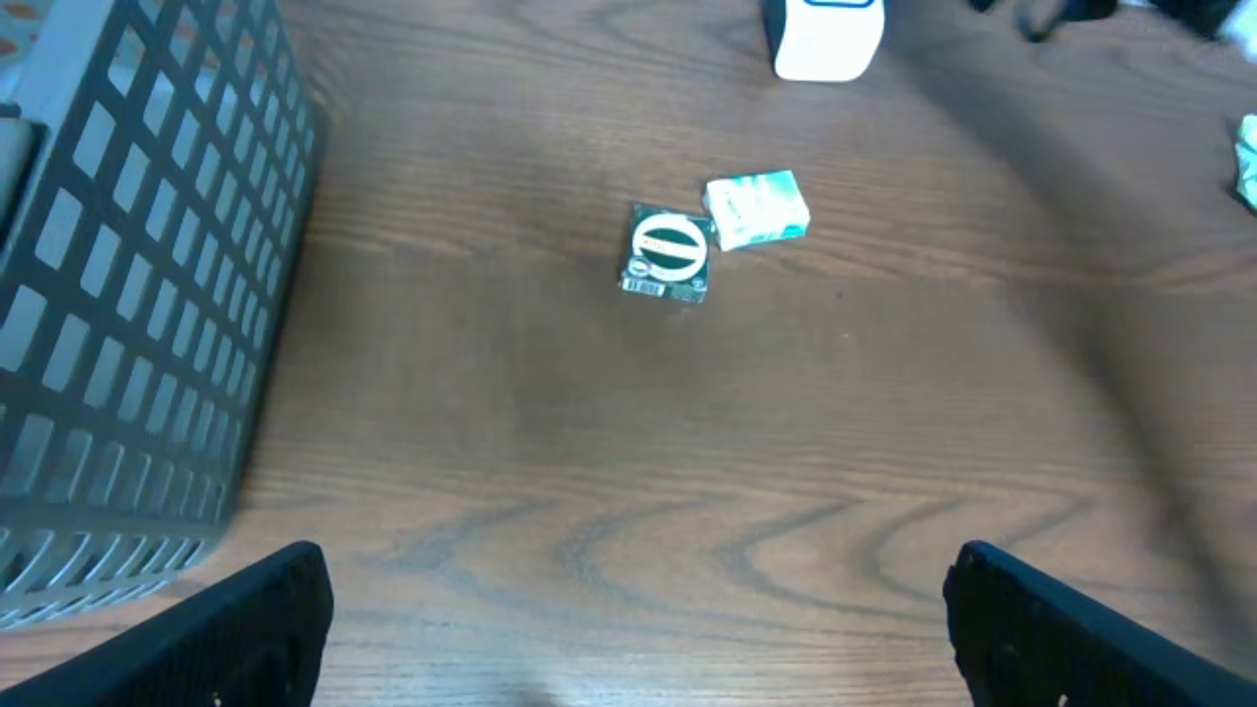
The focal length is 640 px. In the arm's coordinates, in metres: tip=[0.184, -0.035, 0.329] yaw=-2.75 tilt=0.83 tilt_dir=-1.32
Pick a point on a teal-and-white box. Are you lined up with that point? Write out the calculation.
Teal-and-white box: at (757, 207)
Going straight down, the gripper lands at: (553, 594)
Gap right in the image ≈ 0.142 m
Gap up in the image ≈ 0.281 m
Image right, in the arm's axes = (cos(yaw), sin(yaw)) = (cos(-2.75), sin(-2.75)) = (-0.924, -0.382)
Image up, in the arm's axes = (-sin(yaw), cos(yaw)) = (0.382, -0.924)
Move = gap right × image right + gap up × image up = 0.142 × (-0.924, -0.382) + 0.281 × (0.382, -0.924) = (-0.024, -0.314) m
New position = tip + move = (0.184, -0.035) + (-0.024, -0.314) = (0.160, -0.349) m
Distance to move = √((-0.024)² + (-0.314)²) = 0.315 m
Lined up (within 0.02 m)? 0.315 ≥ 0.02, so no
